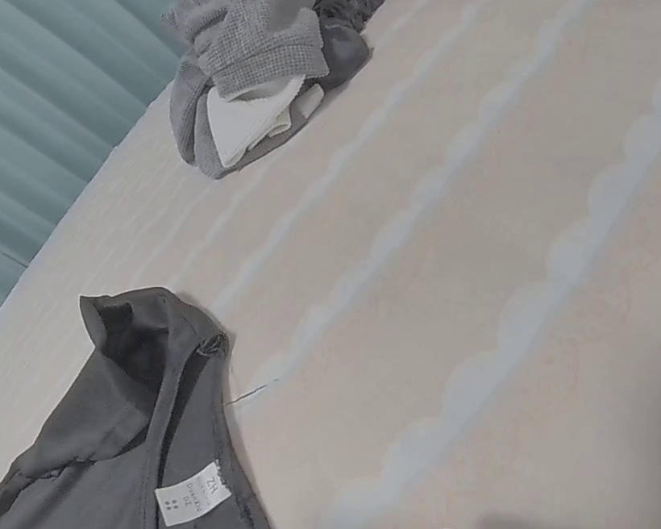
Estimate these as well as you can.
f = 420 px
What's the depth of the point at column 165, row 486 in this frame in cm? Round it. Use a full sentence.
Answer:
The z-distance from the camera to the point at column 165, row 486 is 17 centimetres.
The point at column 16, row 209 or the point at column 346, row 314, which one's closer? Use a full sentence.
Answer:
Between the point at column 16, row 209 and the point at column 346, row 314, the nearer to the camera turns out to be the point at column 346, row 314.
depth check: the point at column 40, row 72 beyond the point at column 318, row 360?
Answer:
Yes
